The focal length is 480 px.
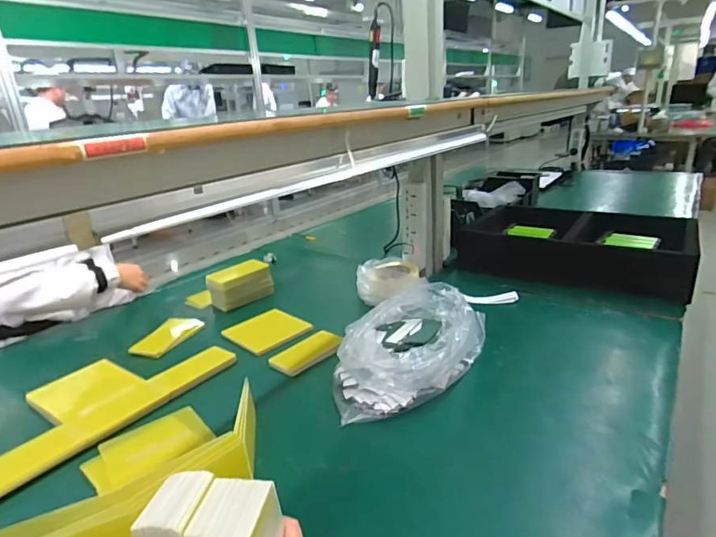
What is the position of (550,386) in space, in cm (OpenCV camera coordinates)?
(32.8, 20.1, 78.9)

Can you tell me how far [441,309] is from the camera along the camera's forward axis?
0.960 meters

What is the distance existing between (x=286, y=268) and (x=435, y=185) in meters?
0.483

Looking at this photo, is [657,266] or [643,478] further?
[657,266]

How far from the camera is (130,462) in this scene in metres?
0.688

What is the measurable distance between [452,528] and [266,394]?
1.333ft

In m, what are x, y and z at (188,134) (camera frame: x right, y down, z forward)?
(-0.159, -0.126, 0.467)

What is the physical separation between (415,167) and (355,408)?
599 mm

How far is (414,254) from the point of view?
1183 mm

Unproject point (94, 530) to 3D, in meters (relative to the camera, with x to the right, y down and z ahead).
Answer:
(-0.291, 0.290, 0.544)

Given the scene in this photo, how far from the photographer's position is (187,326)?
1.046m

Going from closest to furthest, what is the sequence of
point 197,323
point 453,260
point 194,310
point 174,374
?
point 174,374
point 197,323
point 194,310
point 453,260

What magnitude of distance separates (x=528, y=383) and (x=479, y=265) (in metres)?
0.833

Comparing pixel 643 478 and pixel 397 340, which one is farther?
pixel 397 340

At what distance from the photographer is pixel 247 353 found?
3.070 ft

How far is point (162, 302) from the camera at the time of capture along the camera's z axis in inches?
47.40

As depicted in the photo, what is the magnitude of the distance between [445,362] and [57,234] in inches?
20.78

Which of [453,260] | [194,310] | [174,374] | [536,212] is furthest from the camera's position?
[536,212]

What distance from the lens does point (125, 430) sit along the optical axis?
2.490 feet

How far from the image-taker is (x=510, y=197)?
5.811 feet

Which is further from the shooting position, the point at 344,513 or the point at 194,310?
the point at 194,310

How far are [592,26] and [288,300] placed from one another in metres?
2.065

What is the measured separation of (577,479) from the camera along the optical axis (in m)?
0.599
